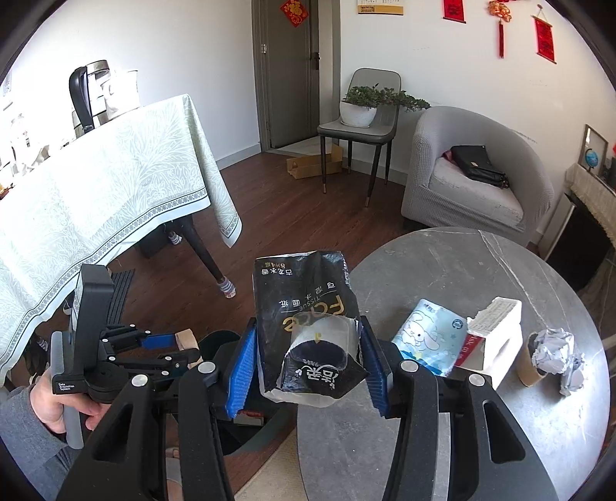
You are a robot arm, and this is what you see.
Of the surface at column 281, row 88 and the surface at column 247, row 251, the one nearer the lens is the surface at column 247, row 251.
Comparing the surface at column 277, row 187 and the surface at column 292, row 113, the more distant object is the surface at column 292, row 113.
Seen from the camera, the surface at column 200, row 100 lies at a depth of 1.42 m.
